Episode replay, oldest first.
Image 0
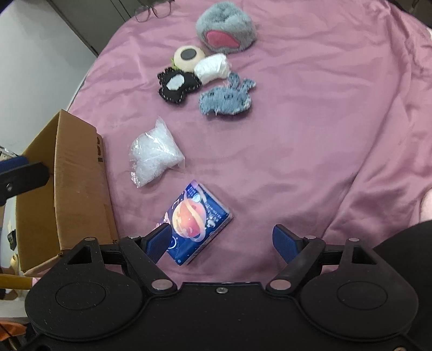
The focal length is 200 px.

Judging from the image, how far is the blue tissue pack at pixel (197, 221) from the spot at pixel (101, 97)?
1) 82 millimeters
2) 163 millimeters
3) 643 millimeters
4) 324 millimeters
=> 4
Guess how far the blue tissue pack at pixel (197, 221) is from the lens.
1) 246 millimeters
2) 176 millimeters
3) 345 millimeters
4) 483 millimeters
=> 2
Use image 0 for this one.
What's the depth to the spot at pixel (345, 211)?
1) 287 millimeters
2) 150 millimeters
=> 2
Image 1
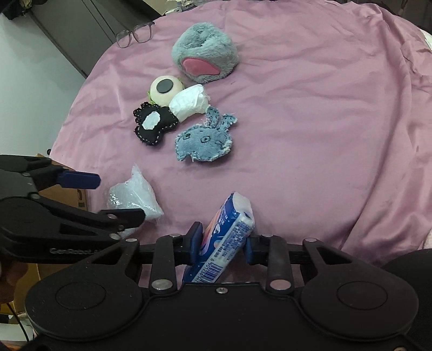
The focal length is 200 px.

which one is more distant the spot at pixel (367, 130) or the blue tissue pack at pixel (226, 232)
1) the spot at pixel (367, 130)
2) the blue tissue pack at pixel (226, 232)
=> 1
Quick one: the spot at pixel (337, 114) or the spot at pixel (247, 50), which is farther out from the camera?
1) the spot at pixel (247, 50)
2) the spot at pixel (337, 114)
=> 1
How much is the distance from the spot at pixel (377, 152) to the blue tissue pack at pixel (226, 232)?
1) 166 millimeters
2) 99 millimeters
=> 1
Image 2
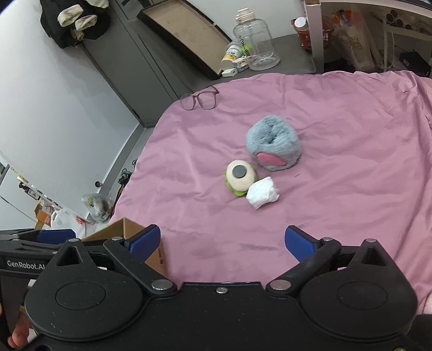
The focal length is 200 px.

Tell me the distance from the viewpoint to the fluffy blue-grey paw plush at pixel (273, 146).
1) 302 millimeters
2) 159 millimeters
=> 1
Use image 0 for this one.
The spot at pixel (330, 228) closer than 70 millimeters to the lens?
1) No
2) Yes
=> 1
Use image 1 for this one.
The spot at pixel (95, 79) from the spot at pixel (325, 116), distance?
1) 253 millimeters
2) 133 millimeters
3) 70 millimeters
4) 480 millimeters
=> 4
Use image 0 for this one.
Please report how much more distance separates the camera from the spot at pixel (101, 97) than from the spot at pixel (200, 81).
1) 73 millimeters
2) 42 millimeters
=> 1
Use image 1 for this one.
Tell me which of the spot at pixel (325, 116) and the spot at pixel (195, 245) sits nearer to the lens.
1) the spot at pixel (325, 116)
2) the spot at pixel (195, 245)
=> 2
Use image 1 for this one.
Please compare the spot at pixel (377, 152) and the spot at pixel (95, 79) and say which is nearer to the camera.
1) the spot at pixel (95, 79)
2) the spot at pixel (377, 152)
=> 2
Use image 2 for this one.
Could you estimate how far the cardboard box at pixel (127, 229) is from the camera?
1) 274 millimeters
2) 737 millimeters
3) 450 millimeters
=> 1
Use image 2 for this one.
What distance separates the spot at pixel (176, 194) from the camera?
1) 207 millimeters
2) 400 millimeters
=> 2
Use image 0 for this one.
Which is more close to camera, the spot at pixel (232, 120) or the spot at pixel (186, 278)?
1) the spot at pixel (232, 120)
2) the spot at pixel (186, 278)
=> 2
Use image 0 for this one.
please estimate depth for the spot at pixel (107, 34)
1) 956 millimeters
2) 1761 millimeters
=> 1
